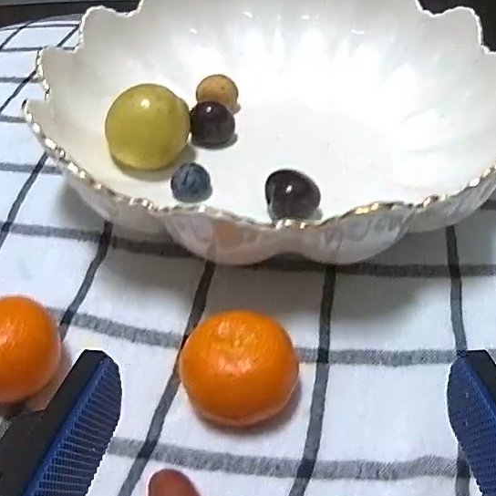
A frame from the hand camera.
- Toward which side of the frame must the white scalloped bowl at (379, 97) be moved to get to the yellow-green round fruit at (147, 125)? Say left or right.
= left
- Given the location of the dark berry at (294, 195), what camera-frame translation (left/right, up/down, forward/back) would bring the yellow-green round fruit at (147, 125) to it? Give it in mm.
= 78 to the right, 38 down, 17 back
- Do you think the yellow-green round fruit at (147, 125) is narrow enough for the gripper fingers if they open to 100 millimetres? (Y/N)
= Y.
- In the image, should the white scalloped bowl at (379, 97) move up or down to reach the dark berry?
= down
